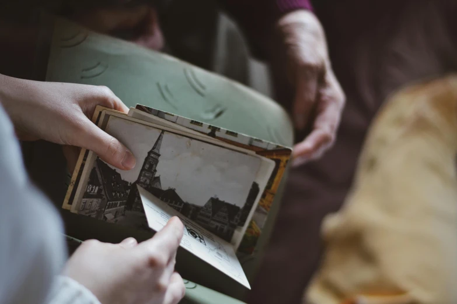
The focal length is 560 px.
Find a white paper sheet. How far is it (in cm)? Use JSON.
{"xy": [195, 238], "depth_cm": 37.1}
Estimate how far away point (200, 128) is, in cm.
36.0
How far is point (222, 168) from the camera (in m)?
0.376
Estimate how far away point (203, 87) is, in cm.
43.1
